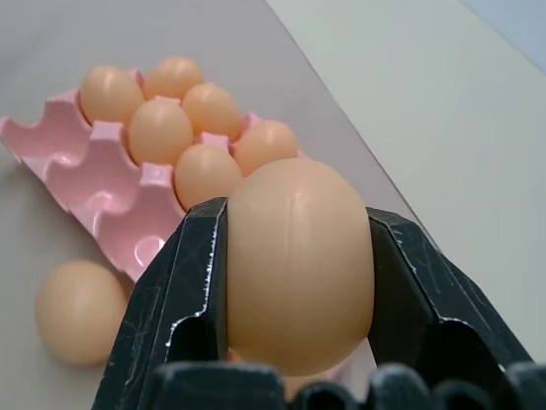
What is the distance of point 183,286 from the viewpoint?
63 mm

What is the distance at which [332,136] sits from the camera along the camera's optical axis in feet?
1.096

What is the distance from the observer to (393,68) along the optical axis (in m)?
0.438

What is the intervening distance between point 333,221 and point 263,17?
41.4cm

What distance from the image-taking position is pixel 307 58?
40.1 cm

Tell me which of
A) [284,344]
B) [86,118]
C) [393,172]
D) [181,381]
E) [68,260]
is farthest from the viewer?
[393,172]

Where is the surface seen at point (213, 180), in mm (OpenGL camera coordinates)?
(-32, 13, -208)

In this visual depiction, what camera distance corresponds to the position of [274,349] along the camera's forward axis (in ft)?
0.257

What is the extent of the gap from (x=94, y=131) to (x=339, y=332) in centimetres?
19.6

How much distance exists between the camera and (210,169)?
0.687ft

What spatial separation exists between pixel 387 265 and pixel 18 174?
0.762 ft

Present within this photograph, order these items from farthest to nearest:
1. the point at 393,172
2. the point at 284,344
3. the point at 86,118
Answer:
the point at 393,172
the point at 86,118
the point at 284,344

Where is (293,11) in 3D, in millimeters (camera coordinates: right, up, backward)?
(24, 233, -462)

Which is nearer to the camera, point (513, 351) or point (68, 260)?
point (513, 351)

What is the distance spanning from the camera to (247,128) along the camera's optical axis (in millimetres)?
259

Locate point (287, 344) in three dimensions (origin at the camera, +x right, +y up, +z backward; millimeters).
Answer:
(3, -27, -78)

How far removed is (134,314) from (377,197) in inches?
10.33

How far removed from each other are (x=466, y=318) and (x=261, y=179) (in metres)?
0.049

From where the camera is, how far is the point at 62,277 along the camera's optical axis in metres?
0.171

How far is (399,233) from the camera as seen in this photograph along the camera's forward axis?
7.8cm

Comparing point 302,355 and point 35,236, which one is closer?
point 302,355

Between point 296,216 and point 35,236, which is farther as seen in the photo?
point 35,236
